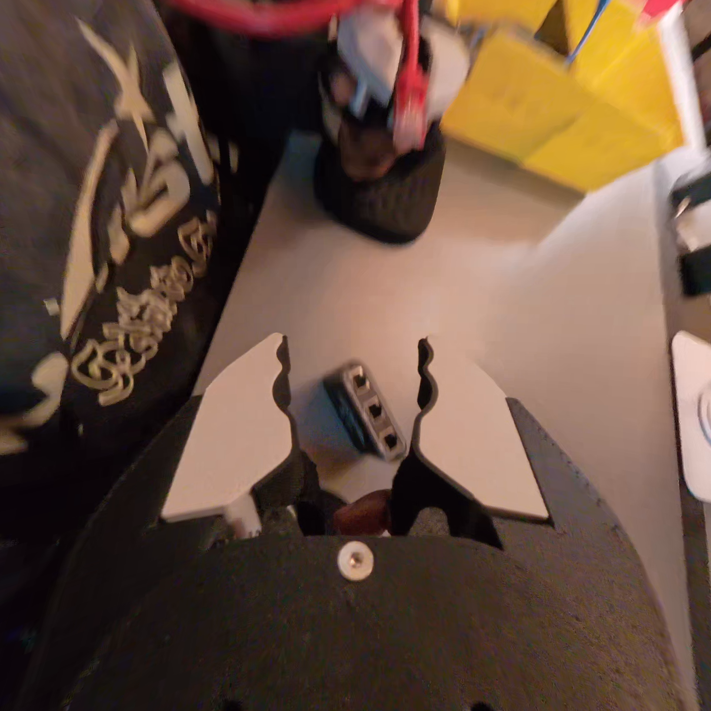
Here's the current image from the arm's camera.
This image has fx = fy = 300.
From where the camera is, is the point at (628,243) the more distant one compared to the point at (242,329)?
Yes

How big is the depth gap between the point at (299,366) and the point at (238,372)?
By about 14.5cm.

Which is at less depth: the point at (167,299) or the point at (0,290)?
The closer one is the point at (0,290).

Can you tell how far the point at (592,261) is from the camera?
Its depth is about 40.9cm.

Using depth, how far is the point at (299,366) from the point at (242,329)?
That's roughly 5.3cm.

